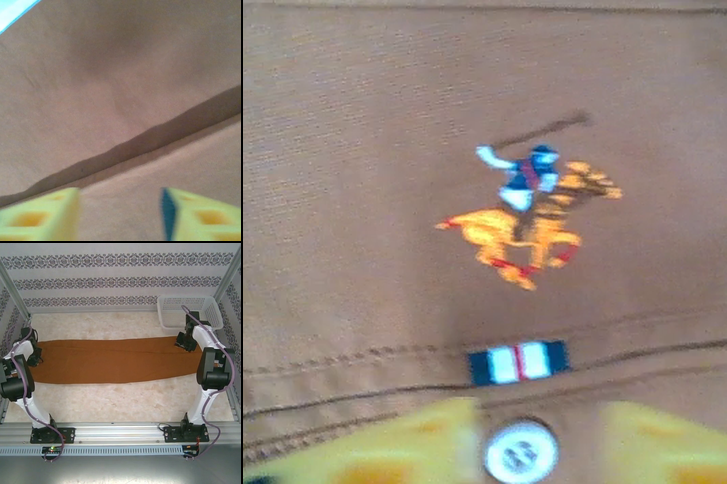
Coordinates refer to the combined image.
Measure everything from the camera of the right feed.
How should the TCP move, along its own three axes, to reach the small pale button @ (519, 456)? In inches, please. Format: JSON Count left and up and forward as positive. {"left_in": 0.2, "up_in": -1.0, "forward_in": 0.6}
